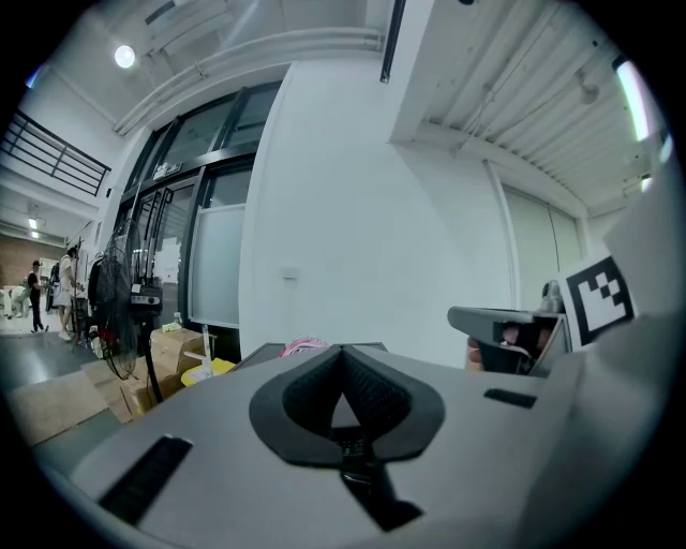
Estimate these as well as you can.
Prompt: Need to know the nearer one: the pink pouch at <303, 344> or the spot at <312, 283>.
Response: the pink pouch at <303, 344>

Prompt: Now find how far the spot at <239, 226> is from the spot at <237, 312>. (in m)
Response: about 0.845 m

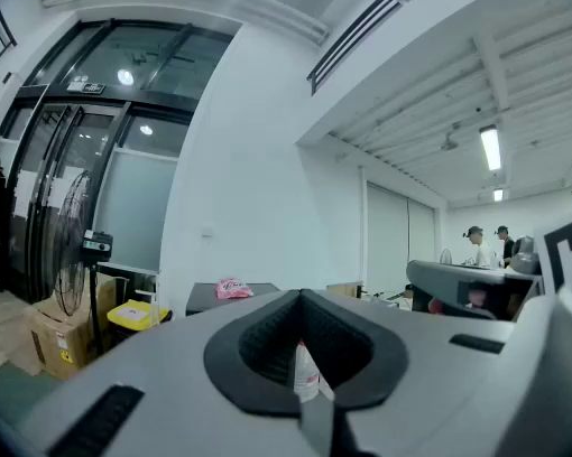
Prompt: Need to know the nearer one: the spot at <307, 187> or the pink packet at <233, 288>.
Response: the pink packet at <233, 288>

Prompt: Now find how far the pink packet at <233, 288> is from the spot at <307, 187>. (in m)
Response: about 1.344 m

